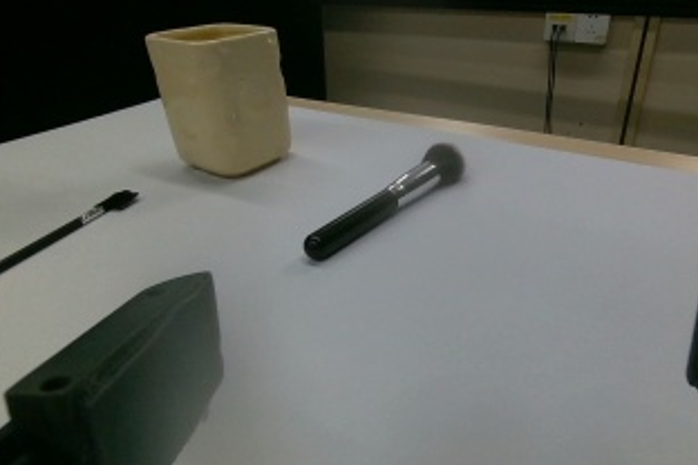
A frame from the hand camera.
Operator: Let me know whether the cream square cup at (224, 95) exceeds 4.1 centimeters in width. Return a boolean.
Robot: true
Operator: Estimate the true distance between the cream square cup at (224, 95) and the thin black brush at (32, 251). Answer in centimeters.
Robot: About 17 centimeters, straight-line.
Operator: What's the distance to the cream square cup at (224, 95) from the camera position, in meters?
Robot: Approximately 0.37 meters.
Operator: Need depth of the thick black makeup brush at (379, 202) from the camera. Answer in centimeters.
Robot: It's roughly 33 centimeters from the lens.
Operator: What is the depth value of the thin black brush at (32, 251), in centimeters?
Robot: Around 32 centimeters.
